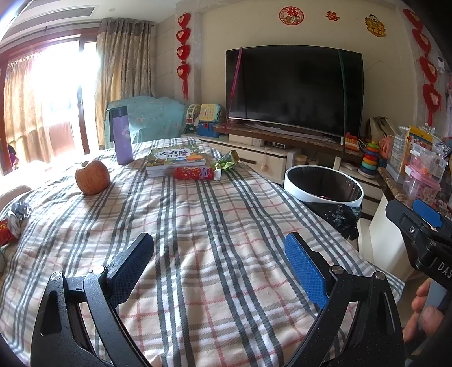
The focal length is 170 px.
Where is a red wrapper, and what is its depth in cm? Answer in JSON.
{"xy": [193, 172], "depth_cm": 40.4}
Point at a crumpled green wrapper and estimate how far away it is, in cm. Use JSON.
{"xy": [226, 163], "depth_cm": 44.0}
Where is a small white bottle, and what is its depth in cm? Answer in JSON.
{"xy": [217, 176], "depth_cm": 41.0}
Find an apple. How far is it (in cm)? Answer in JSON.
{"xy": [92, 177], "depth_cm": 33.4}
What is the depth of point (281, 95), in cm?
121.6
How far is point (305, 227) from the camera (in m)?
0.25
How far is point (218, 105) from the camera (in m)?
1.61
